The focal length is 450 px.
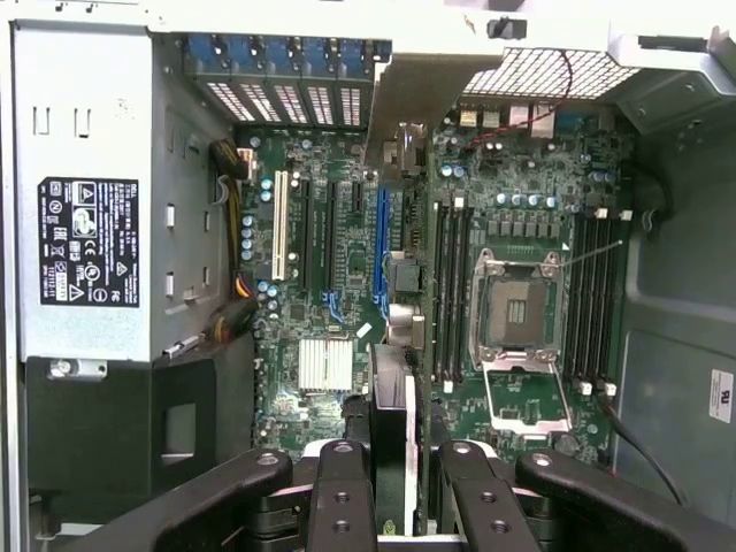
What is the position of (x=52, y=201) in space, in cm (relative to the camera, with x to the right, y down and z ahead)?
(-15.8, -4.0, 22.4)

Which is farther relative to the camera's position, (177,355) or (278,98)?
(278,98)

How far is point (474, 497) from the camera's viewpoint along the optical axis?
0.084 m

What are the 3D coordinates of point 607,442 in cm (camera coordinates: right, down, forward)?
(21.0, 14.0, 39.0)

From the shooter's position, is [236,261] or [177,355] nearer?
[177,355]

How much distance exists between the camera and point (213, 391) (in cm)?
26.2

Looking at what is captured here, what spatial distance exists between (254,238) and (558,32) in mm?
253

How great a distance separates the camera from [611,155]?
371 millimetres

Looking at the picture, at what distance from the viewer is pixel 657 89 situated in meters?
0.280

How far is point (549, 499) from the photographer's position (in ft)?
0.314

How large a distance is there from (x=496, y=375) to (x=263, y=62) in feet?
0.957

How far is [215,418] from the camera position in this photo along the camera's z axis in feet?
0.869

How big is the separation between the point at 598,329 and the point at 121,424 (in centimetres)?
35.6

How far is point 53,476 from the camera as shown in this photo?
23.4 cm

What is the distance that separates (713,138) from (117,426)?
0.394m

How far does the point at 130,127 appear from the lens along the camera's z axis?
223mm

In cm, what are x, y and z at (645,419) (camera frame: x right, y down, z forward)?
(21.7, 10.7, 34.9)

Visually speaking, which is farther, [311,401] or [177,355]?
[311,401]

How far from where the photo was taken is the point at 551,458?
0.102 m

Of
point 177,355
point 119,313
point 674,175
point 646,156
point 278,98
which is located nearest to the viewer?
point 119,313

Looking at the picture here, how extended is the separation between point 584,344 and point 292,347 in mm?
246

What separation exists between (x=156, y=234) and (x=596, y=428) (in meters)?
0.374

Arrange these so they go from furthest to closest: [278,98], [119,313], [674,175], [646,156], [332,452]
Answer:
[646,156], [674,175], [278,98], [119,313], [332,452]
